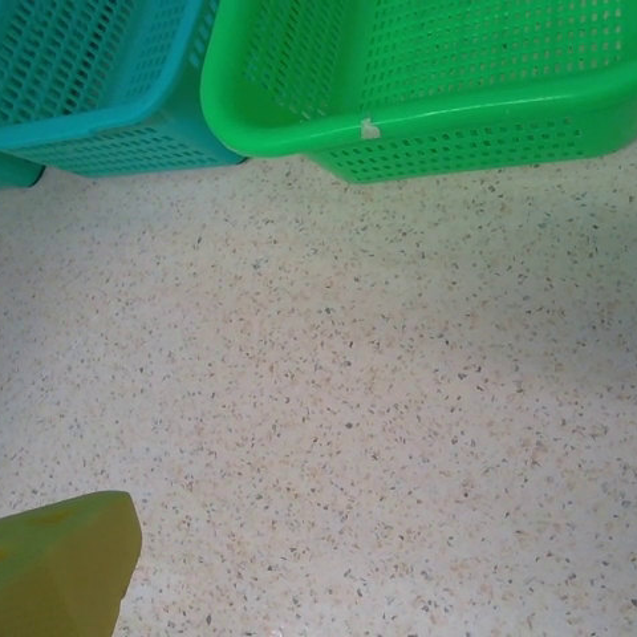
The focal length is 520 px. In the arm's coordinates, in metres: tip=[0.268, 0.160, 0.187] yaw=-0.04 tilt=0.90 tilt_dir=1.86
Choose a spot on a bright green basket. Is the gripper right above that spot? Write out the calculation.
Bright green basket: at (386, 89)
Where the gripper would land: (535, 520)
Error right in the picture: about -0.067 m
Error up in the picture: about 0.279 m
Picture right, in the arm's axes = (cos(yaw), sin(yaw)) = (cos(-0.04), sin(-0.04)) = (0.999, -0.040)
Picture up, in the arm's axes = (-sin(yaw), cos(yaw)) = (0.040, 0.999)
Move = error right * picture right + error up * picture up = -0.067 * (0.999, -0.040) + 0.279 * (0.040, 0.999) = (-0.056, 0.281) m
Goal = tip + move = (0.268, 0.160) + (-0.056, 0.281) = (0.212, 0.441) m
Length of the move = sqrt((-0.056)^2 + 0.281^2) = 0.287 m
Lined up (within 0.02 m)? 0.287 >= 0.02, so no
